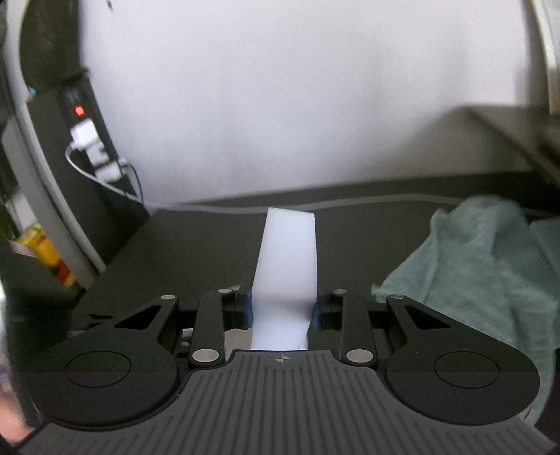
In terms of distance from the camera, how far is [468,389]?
38 millimetres

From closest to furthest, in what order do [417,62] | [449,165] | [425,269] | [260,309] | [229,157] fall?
[260,309] → [425,269] → [417,62] → [449,165] → [229,157]

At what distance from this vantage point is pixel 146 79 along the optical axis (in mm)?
472

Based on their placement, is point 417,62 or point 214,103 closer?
point 417,62

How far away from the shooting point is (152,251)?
0.480m

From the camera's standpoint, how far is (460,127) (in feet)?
1.238

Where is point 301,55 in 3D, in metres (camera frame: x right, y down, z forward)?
(0.029, -0.290, 0.385)

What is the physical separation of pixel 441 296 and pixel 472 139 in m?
0.341

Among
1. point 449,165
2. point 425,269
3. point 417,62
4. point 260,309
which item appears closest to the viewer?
point 260,309

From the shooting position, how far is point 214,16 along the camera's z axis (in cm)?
36.2

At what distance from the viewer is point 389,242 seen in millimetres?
335

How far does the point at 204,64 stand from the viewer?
1.406 feet

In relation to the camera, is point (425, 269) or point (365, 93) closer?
point (425, 269)

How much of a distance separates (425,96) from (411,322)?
442 millimetres

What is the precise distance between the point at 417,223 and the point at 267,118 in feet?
1.084

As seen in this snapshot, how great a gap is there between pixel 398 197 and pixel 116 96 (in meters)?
0.704

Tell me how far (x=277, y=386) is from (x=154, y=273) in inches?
17.28

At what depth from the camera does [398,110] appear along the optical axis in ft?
1.314

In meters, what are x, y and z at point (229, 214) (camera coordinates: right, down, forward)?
(-0.110, -0.016, 0.514)

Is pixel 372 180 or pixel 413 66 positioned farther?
pixel 372 180

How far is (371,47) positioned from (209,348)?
0.461 meters

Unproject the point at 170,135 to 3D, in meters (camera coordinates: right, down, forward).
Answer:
(-0.271, -0.207, 0.552)

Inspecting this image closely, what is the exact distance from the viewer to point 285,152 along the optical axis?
1.679 feet
